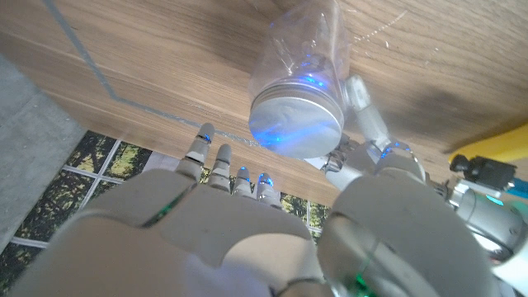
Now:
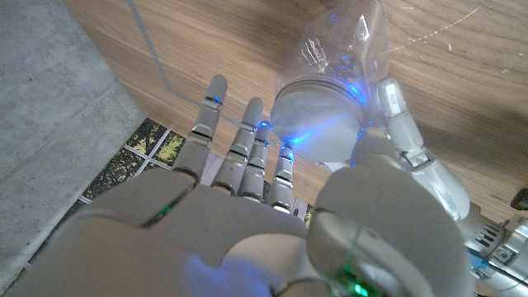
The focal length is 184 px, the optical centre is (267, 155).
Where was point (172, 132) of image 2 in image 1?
[123, 143]
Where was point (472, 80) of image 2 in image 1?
[405, 70]
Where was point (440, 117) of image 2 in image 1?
[384, 102]
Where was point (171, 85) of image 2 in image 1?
[115, 92]
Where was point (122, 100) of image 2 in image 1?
[51, 113]
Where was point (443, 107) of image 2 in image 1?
[385, 94]
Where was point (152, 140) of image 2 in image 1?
[99, 155]
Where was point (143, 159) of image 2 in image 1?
[92, 179]
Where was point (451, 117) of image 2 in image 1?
[392, 101]
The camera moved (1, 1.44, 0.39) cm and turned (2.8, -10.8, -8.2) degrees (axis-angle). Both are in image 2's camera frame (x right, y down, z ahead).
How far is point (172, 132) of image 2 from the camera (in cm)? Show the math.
In image 1: (123, 143)
Lens distortion: small
With the camera's turn undone = (123, 143) rotated by (-2.8, 10.8, 8.2) degrees = (175, 137)
Parallax in y = 137 - 132 = 5 px, too small to triangulate
Depth by eye: about 70.2 cm
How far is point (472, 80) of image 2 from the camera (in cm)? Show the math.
In image 1: (405, 70)
Lens distortion: small, but non-square pixels can throw off triangulation
Depth by eye: about 20.0 cm
